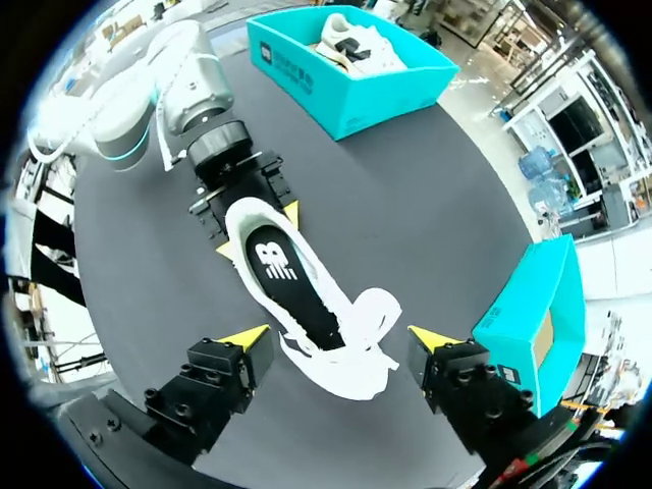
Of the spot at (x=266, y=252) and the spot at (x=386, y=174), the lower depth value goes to the spot at (x=266, y=252).
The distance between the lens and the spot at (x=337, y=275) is 0.303 metres.
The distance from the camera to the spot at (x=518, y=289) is 0.306 metres.
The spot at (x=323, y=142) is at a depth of 0.334 metres.
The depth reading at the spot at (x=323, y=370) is 0.227 metres.
